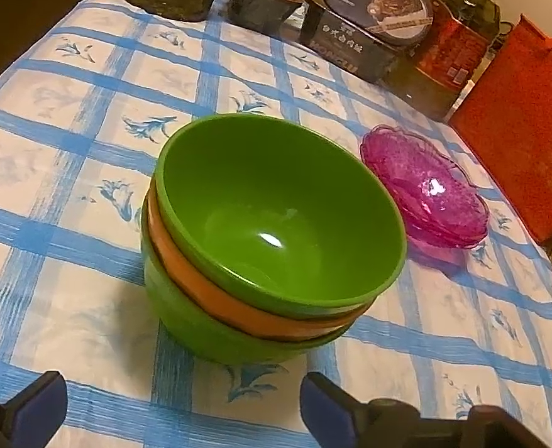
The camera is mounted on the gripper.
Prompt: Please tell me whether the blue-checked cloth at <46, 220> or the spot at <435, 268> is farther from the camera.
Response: spot at <435, 268>

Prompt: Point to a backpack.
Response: not in view

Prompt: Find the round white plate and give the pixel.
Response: no round white plate visible

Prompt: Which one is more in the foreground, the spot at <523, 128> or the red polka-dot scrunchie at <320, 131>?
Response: not in frame

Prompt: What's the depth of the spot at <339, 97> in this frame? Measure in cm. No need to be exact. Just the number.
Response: 71

